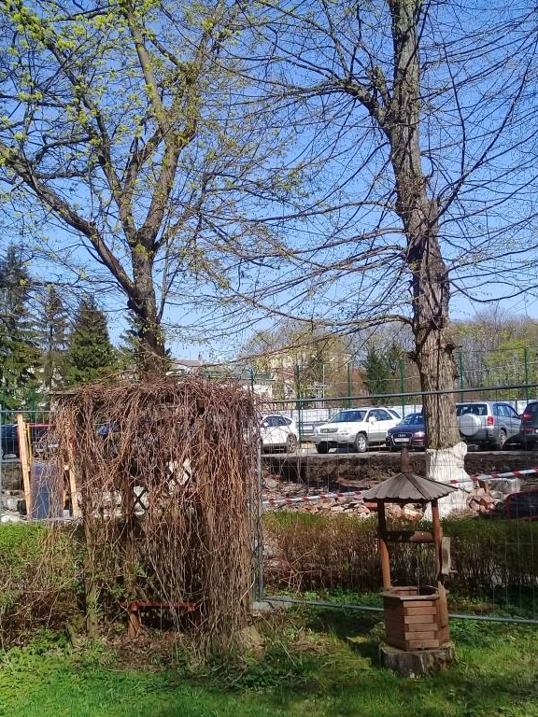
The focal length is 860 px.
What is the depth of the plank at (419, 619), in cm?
576.5
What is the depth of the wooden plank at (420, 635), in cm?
576.5
